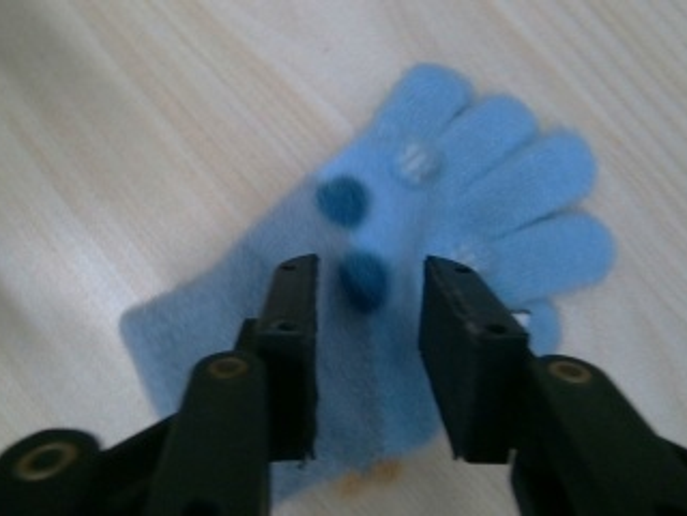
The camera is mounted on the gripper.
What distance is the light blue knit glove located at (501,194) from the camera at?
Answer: 11 cm
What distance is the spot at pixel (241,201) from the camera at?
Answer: 14 cm
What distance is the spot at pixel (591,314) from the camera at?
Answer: 14 cm
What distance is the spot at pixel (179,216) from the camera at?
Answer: 14 cm
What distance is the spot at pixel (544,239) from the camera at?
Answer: 12 cm
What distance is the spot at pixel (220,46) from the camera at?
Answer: 15 cm
